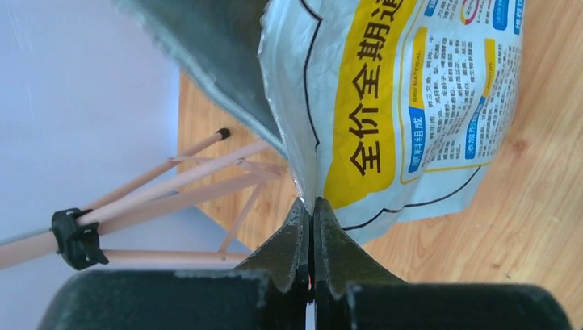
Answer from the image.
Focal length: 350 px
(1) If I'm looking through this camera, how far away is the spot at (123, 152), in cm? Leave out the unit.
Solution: 70.6
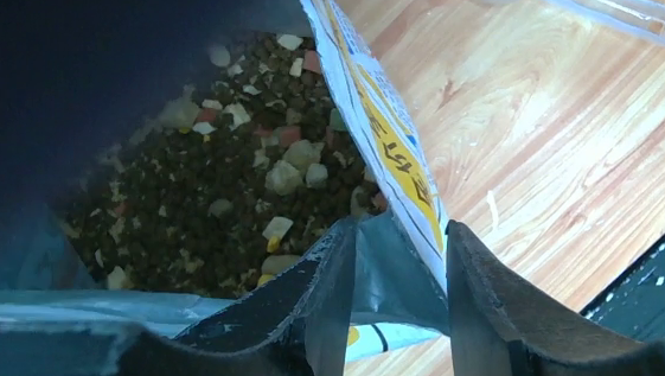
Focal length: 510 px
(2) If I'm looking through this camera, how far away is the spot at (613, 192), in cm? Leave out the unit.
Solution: 38.2
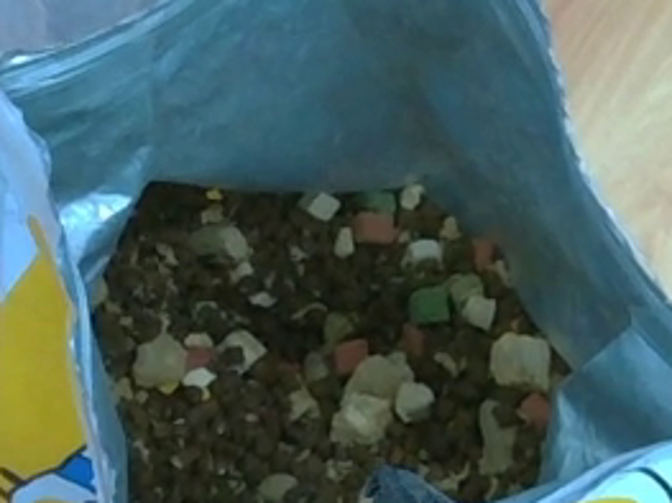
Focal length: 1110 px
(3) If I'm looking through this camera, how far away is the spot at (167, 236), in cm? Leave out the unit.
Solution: 40.8
